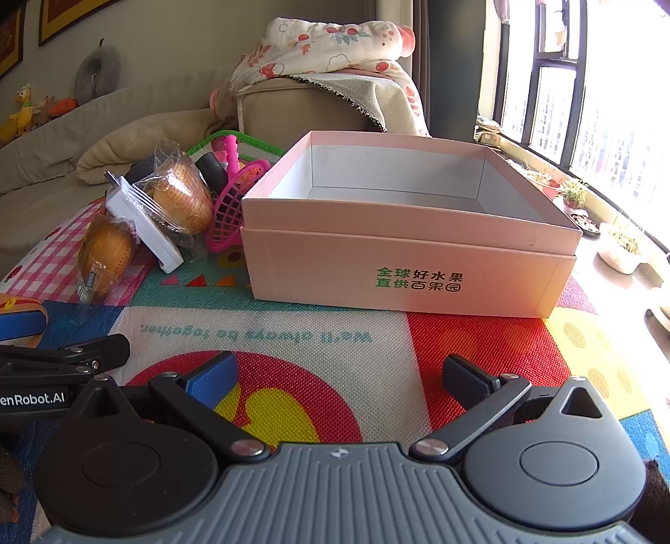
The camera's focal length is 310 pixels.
the spot at 156,68 depth estimate:
36.4 in
viewer distance to the spot at 531,104:
90.6 in
distance from camera to the spot at 125,368:
5.7 in
line length the spot at 156,68 to the spot at 125,368:
55.2 in
the spot at 356,94 → the spot at 295,101 length:
3.7 in
estimated depth of the spot at 295,101:
15.3 in
the spot at 338,223 ↔ the spot at 503,53 distance:
152.3 in
the spot at 356,94 distance to camera:
13.8 in
